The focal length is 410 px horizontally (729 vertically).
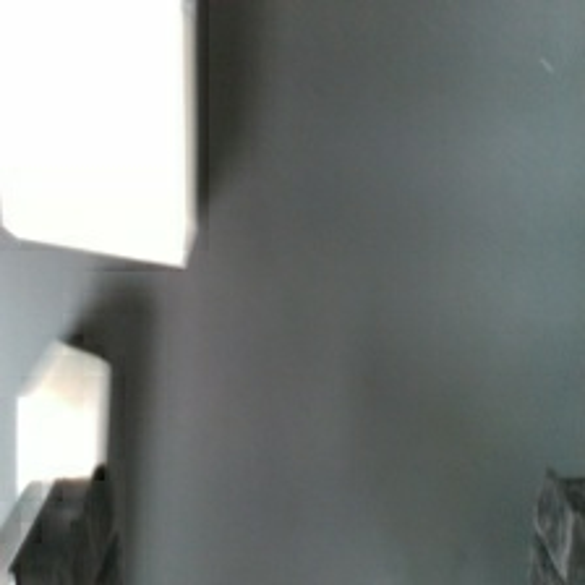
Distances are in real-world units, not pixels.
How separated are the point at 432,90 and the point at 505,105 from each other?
32 millimetres

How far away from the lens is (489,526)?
0.707 ft

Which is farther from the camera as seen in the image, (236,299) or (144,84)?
(236,299)

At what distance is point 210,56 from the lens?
0.17 meters

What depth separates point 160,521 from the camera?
20.4 centimetres

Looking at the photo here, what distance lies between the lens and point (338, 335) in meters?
0.19

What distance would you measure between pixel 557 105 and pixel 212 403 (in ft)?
0.56

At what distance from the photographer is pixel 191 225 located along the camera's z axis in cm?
17.9

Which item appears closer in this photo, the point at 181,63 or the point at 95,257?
the point at 181,63

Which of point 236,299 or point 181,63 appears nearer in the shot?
point 181,63

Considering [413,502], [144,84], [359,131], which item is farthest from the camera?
[413,502]

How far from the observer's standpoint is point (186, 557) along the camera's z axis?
20.9cm

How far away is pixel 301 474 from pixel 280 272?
0.06m

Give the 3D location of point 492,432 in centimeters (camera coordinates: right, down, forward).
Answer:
(9.7, 4.0, 20.5)

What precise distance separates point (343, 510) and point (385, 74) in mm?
120

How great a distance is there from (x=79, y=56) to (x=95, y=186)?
0.079ft

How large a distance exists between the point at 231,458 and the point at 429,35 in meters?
0.14

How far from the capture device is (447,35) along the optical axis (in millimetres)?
171

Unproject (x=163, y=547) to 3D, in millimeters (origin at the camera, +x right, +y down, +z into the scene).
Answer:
(-67, 73, 207)

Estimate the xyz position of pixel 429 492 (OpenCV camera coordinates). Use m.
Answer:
(0.067, 0.058, 0.210)

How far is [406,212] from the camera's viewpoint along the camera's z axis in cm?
18.3

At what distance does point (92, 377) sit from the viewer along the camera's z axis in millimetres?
175

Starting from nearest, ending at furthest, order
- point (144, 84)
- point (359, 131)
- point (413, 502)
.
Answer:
point (144, 84)
point (359, 131)
point (413, 502)
